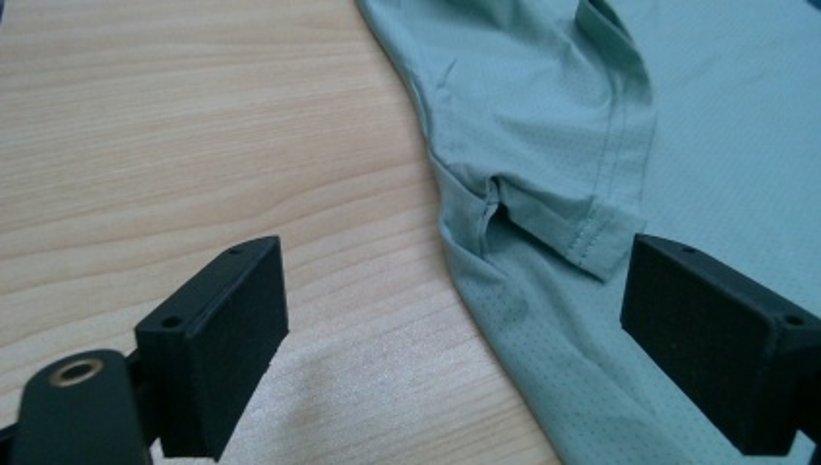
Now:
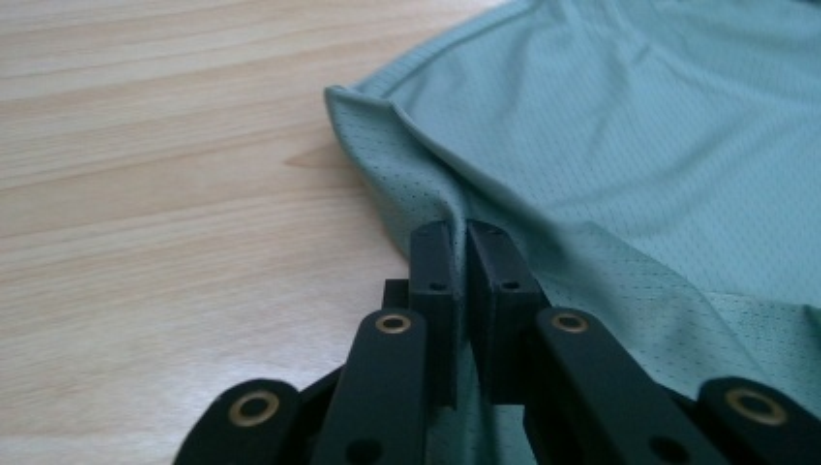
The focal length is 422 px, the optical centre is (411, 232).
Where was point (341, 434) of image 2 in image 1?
on the gripper
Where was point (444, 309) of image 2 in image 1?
on the gripper
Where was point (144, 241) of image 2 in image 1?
out of view
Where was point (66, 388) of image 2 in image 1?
[221, 32]
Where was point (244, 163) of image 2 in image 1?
out of view
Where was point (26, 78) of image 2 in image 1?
out of view
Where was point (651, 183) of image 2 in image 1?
out of view
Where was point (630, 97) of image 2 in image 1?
out of view
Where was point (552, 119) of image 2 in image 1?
out of view
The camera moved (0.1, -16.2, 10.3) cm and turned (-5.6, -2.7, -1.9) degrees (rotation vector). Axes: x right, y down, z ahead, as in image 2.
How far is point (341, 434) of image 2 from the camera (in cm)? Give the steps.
Match in image 1: it moves with the camera, so can't triangulate
Depth: about 4.9 cm
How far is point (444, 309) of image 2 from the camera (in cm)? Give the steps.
Match in image 1: it moves with the camera, so can't triangulate
Depth: about 7.6 cm
